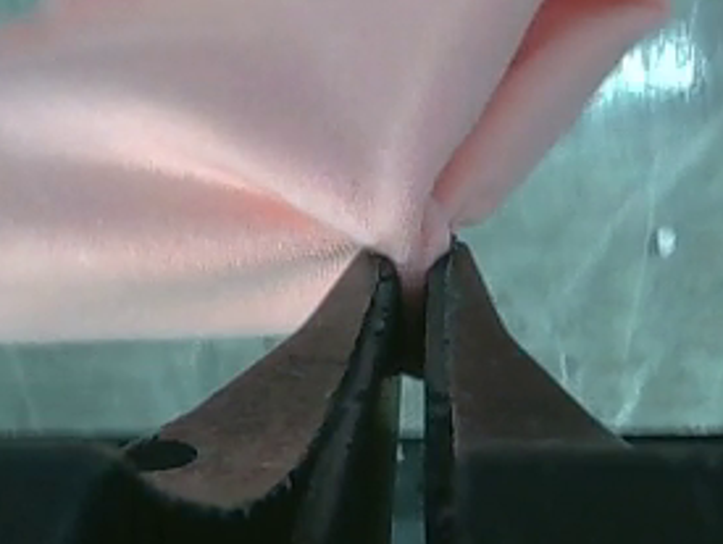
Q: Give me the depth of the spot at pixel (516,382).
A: The depth is 95 mm.
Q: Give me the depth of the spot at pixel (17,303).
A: The depth is 204 mm.
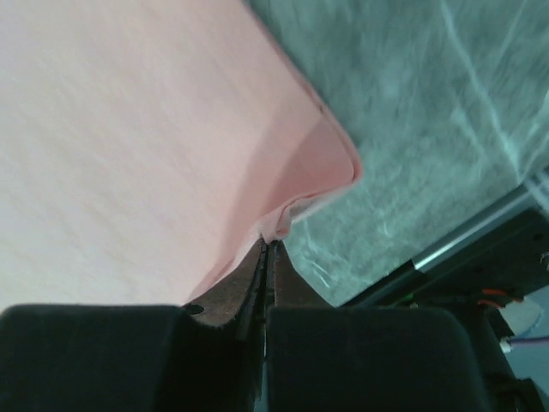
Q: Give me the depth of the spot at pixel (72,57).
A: The depth is 147 mm.
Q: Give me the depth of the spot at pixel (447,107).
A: The depth is 161 mm.
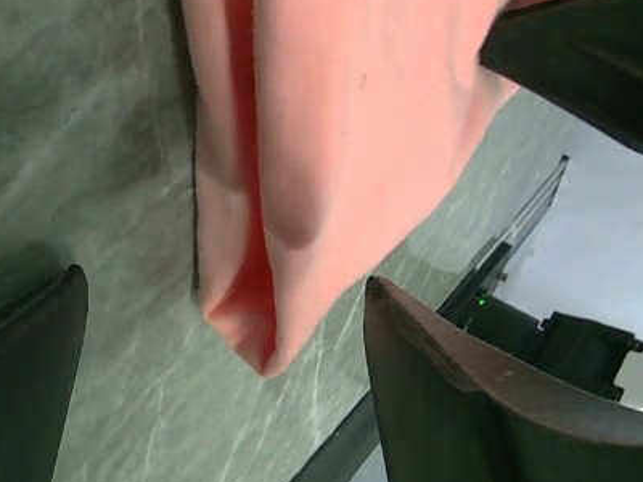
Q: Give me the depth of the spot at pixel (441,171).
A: The depth is 247 mm.
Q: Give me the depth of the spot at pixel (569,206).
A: The depth is 826 mm.
